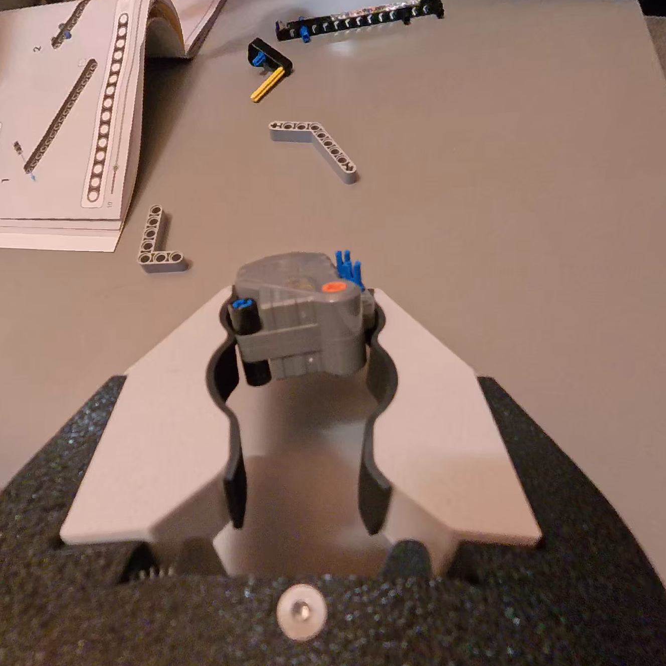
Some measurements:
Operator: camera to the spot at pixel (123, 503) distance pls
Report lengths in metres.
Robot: 0.064 m
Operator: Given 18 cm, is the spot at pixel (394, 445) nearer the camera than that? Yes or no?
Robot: yes
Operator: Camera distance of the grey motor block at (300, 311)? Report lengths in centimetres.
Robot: 10.5 cm
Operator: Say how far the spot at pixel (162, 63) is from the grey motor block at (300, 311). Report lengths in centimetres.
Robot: 28.5 cm
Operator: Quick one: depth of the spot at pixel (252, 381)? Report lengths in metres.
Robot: 0.113 m
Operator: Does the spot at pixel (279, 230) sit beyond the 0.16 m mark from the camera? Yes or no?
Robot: yes
